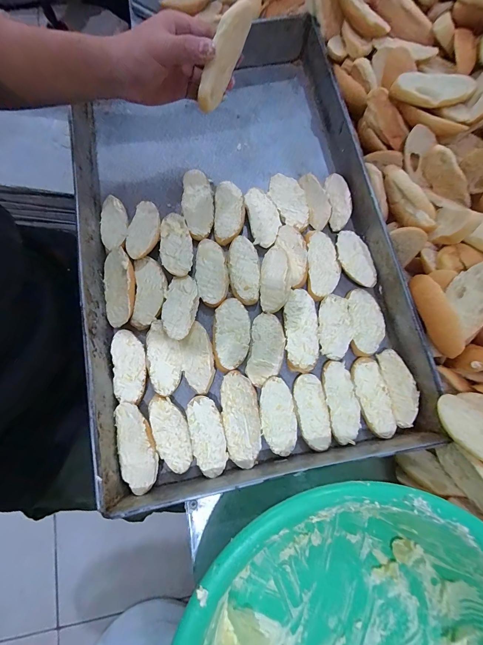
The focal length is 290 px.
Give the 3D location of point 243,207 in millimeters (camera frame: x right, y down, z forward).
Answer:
(3, -159, 407)

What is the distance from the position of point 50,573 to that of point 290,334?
3.457ft

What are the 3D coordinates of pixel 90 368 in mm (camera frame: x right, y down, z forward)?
(-160, 49, 312)

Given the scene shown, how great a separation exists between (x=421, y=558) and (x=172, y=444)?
0.296 m

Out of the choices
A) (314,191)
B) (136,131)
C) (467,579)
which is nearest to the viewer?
(467,579)

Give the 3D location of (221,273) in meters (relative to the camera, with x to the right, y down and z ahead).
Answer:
(-0.026, -0.064, 0.385)

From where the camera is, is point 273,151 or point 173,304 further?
point 273,151

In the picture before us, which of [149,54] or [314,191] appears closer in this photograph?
[149,54]

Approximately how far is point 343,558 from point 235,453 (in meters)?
0.161

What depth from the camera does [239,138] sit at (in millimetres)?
455

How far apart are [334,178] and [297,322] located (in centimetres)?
21.5

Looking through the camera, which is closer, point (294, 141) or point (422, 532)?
point (422, 532)

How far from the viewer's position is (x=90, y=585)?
32.93 inches

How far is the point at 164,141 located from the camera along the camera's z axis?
45.0 cm

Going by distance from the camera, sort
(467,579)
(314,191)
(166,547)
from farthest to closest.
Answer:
1. (166,547)
2. (314,191)
3. (467,579)

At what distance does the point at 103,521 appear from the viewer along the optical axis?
88.2cm

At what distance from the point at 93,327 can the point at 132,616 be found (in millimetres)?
917

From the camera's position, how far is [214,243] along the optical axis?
399 mm

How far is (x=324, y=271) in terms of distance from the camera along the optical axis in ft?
1.283

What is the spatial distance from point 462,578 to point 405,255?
1.087ft

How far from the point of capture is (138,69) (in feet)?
1.015

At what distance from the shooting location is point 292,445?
1.100 feet

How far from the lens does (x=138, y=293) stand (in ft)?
1.238
